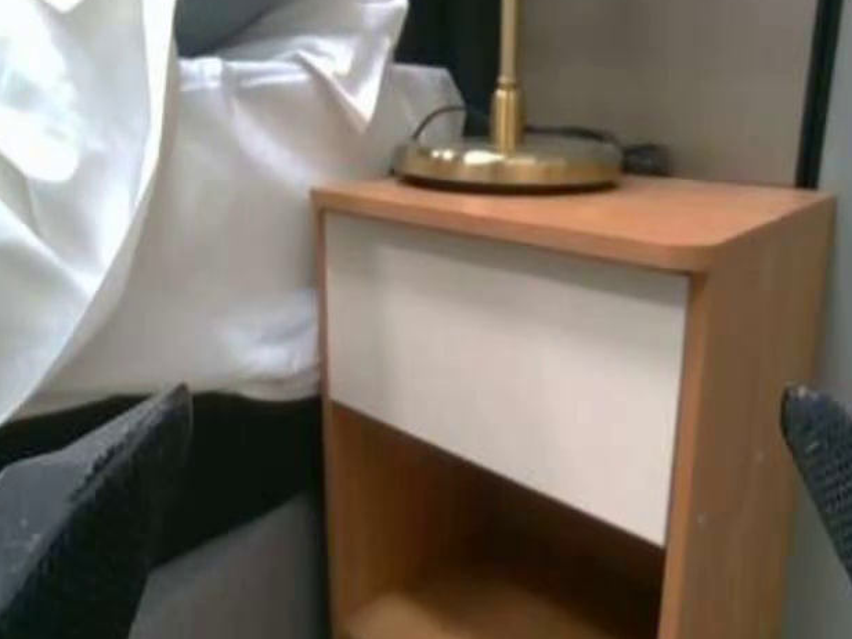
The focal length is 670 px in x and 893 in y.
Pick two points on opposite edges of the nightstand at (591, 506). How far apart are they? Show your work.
Real size ≈ 46.8 cm
Edge pixels: (328, 506), (793, 506)
Apparent size = 793 - 328 = 465 px
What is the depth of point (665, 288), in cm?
42.9
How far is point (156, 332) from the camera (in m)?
0.556
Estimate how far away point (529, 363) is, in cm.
51.6
